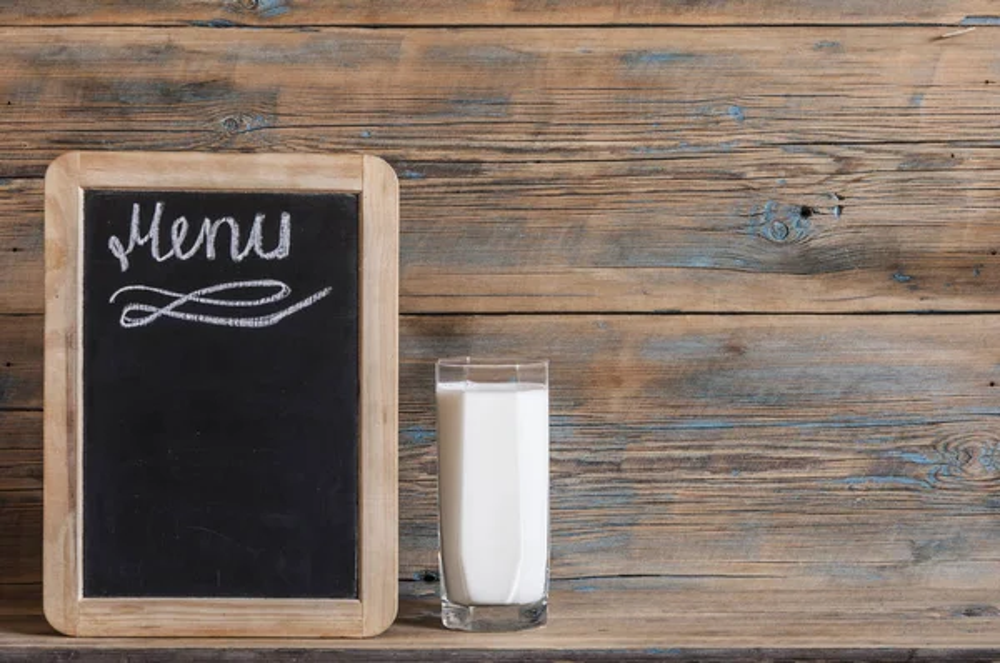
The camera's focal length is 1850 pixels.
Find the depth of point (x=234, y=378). 100cm
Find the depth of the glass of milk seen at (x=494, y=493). 100cm
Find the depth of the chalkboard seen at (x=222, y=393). 100cm
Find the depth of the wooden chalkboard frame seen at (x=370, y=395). 100cm
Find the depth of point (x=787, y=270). 110cm
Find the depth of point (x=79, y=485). 100cm
